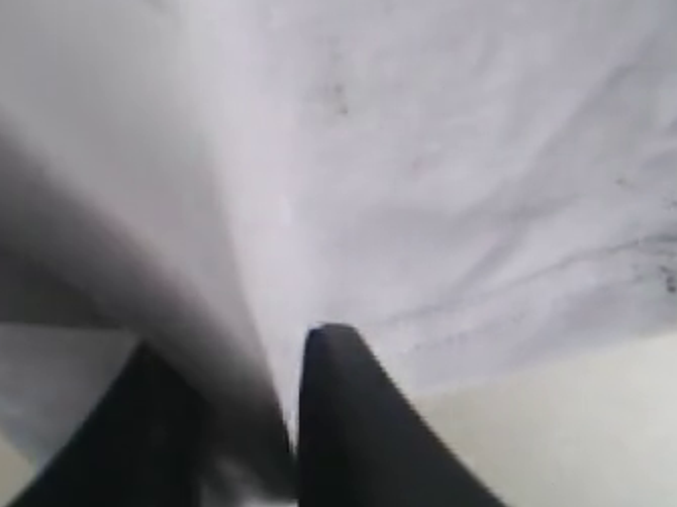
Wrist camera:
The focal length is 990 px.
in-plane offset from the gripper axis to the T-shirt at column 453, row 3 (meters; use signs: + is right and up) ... 0.027, 0.042
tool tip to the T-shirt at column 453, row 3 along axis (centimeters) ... 2.4
